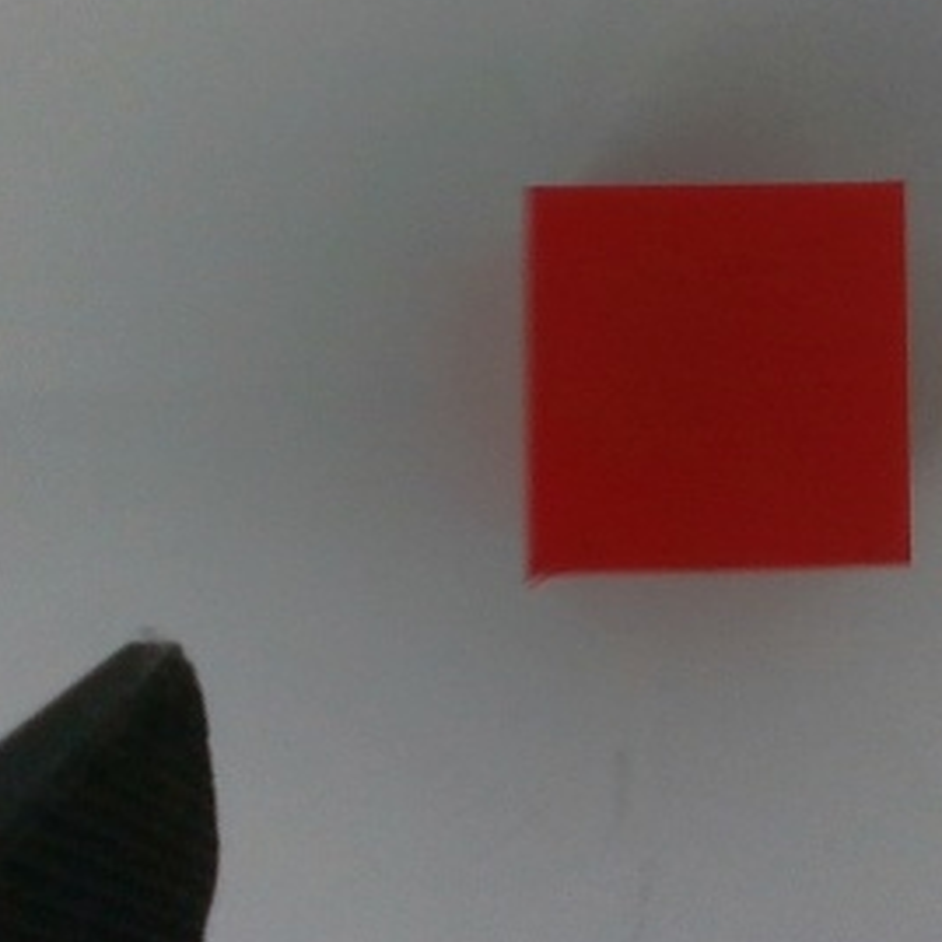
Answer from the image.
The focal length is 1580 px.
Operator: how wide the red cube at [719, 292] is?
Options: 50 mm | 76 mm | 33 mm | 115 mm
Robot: 50 mm
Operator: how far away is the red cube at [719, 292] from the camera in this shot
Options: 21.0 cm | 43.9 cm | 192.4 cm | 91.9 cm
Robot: 21.0 cm
